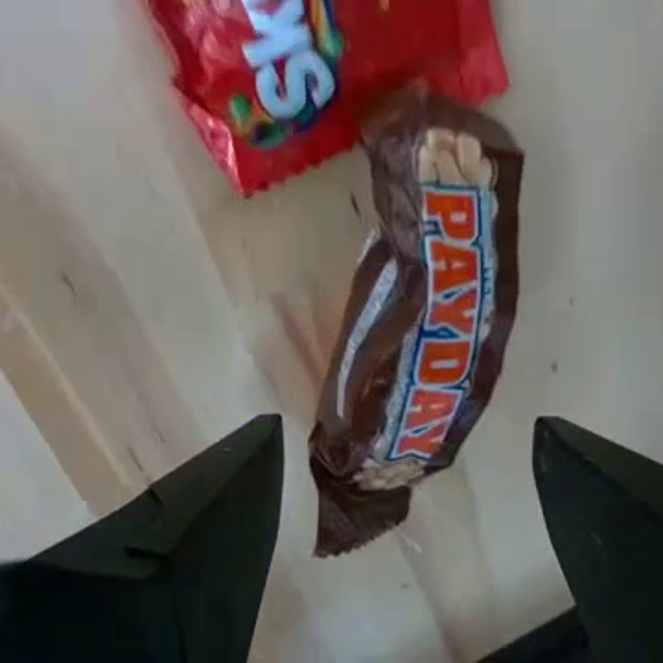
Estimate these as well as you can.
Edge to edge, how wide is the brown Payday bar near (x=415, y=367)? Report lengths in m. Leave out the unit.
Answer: 0.033
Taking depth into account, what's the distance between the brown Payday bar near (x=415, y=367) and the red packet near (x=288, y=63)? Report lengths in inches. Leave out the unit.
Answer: 2.3
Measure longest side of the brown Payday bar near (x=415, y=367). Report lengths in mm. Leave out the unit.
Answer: 92
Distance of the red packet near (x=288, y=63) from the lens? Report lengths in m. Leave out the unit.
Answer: 0.105
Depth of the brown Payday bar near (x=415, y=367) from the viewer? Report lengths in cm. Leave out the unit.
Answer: 11.4
